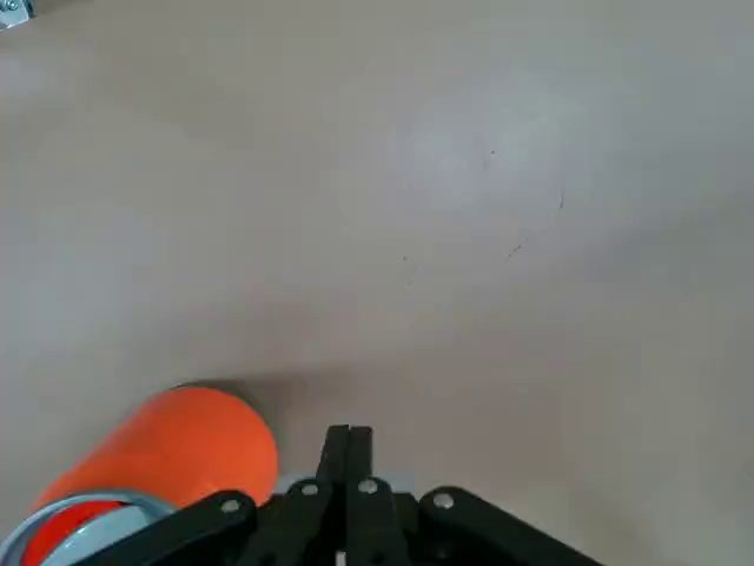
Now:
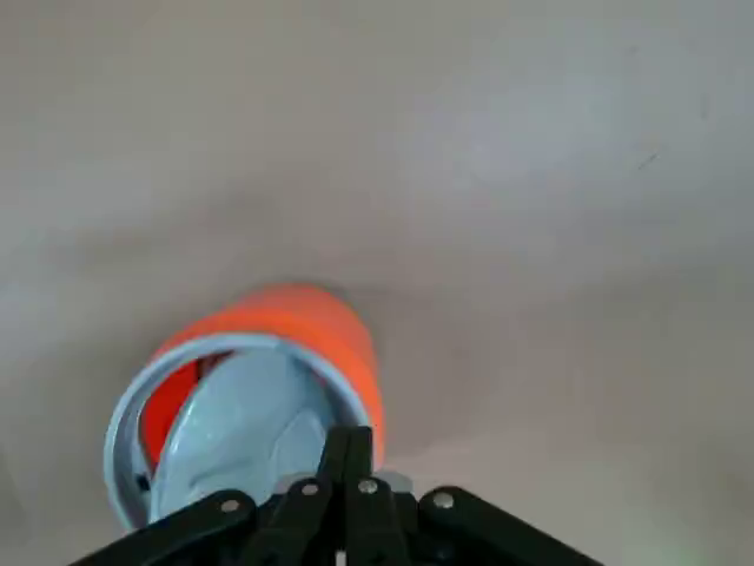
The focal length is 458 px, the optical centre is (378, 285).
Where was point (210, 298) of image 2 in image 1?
[118, 409]
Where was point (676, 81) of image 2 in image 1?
[525, 185]
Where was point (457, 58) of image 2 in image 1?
[322, 180]
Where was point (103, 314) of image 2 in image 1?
[20, 430]
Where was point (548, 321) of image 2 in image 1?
[427, 405]
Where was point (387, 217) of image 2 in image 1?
[271, 326]
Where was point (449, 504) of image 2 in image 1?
on the gripper
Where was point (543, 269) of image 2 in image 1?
[418, 360]
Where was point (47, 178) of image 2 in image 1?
out of view
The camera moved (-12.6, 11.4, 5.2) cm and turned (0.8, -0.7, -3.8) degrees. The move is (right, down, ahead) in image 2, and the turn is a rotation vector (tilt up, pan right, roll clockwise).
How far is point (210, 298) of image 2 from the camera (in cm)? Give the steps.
In image 1: (118, 409)
Lens distortion: small
Without the rotation = (118, 409) rotated by (-0.8, 0.7, 3.8) degrees = (117, 398)
Parallax in y = 398 - 298 = 100 px
Pixels from centre = 398 - 285 = 113 px
Depth = (focal length × move down - pixels from centre × move ahead) / parallax = (458 × 11.4 - 113 × 5.2) / 100 = (5221.2 - 587.6) / 100 = 4633.6 / 100 = 46.3 cm
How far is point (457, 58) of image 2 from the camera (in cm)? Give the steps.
In image 1: (322, 180)
Lens distortion: small
Without the rotation = (322, 180) rotated by (-0.8, 0.7, 3.8) degrees = (335, 184)
Parallax in y = 184 - 58 = 126 px
Pixels from centre = 184 - 285 = -101 px
Depth = (focal length × move down - pixels from centre × move ahead) / parallax = (458 × 11.4 - (-101) × 5.2) / 126 = (5221.2 - (-525.2)) / 126 = 5746.4 / 126 = 45.6 cm
